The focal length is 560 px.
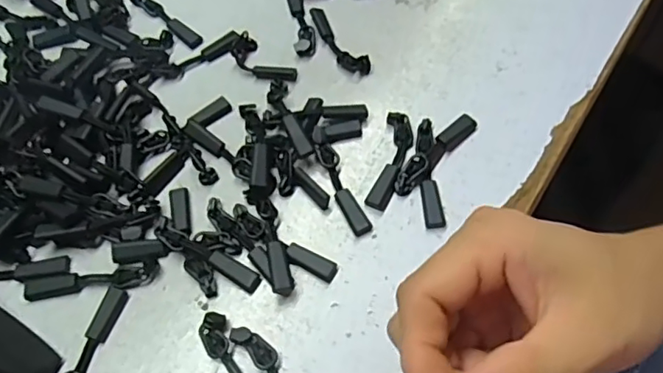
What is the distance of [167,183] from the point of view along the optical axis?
277 millimetres

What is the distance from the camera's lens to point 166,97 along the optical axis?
0.308 m

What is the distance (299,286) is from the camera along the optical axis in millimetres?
251

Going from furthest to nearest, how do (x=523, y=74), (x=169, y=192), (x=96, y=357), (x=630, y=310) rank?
(x=523, y=74)
(x=169, y=192)
(x=96, y=357)
(x=630, y=310)

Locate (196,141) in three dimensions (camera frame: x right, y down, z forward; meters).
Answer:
(-0.070, -0.023, 0.286)

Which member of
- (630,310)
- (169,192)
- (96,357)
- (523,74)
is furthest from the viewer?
(523,74)

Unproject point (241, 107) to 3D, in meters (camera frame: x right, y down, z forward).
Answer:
(-0.048, -0.042, 0.296)

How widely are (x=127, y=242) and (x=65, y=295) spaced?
35 mm

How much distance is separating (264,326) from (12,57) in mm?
213

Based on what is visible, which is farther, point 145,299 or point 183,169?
point 183,169

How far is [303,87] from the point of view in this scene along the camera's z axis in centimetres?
30.6

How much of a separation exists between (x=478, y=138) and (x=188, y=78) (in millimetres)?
163

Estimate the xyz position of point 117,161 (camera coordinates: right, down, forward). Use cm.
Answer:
(-10.8, -1.2, 27.9)

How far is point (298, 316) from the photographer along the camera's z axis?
0.244m

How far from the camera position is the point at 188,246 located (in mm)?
255

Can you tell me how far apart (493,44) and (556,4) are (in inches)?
2.01

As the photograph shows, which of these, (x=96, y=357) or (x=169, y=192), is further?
(x=169, y=192)

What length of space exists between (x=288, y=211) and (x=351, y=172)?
0.122ft

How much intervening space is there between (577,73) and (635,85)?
331mm

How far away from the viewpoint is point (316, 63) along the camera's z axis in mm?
313

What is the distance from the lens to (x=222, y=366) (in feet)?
0.771

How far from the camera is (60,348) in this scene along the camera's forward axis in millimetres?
241

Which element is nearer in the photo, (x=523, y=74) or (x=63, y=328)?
(x=63, y=328)
